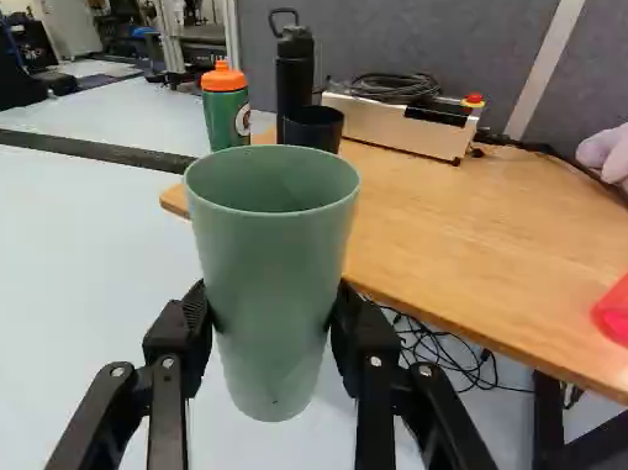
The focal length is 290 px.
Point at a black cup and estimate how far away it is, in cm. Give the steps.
Pixel: (312, 128)
Endpoints: (280, 120), (341, 132)
Size in pixels = sqrt((341 - 280)^2 + (132 - 120)^2) = 62 px
Real size ≈ 8.7 cm
Depth = focal length * real size / size in pixels = 290 * 8.7 / 62 = 40.7 cm
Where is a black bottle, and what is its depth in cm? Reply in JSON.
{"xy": [294, 65], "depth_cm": 52.8}
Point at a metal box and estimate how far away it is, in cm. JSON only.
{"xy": [399, 126], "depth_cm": 65.4}
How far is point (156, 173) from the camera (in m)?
2.007
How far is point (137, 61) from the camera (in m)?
5.086
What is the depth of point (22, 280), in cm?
126.2
